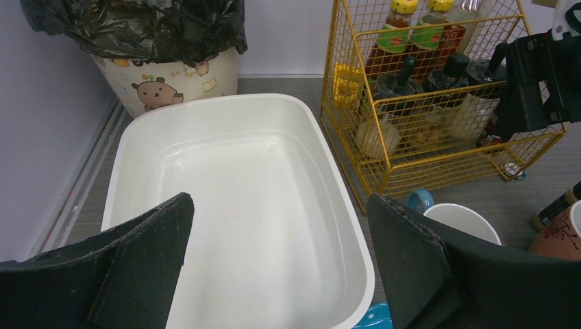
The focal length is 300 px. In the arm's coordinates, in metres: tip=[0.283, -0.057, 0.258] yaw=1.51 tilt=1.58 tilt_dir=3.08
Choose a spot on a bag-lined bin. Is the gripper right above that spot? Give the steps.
Bag-lined bin: pixel (171, 86)
Going straight down, the gripper lands at: (282, 321)
Gap right in the picture ≈ -0.165 m
Gap up in the picture ≈ 0.282 m
Picture right, in the arm's axes = (cos(yaw), sin(yaw)) = (cos(1.51), sin(1.51)) = (0.061, 0.998)
Picture up, in the arm's axes = (-sin(yaw), cos(yaw)) = (-0.998, 0.061)
Move = gap right · picture right + gap up · picture up = -0.165 · (0.061, 0.998) + 0.282 · (-0.998, 0.061) = (-0.292, -0.147) m
Target = tip + move = (0.283, -0.057) + (-0.292, -0.147) = (-0.009, -0.204) m
Distance to move = √((-0.292)² + (-0.147)²) = 0.327 m
Lined up (within 0.02 m)? 0.327 ≥ 0.02, so no
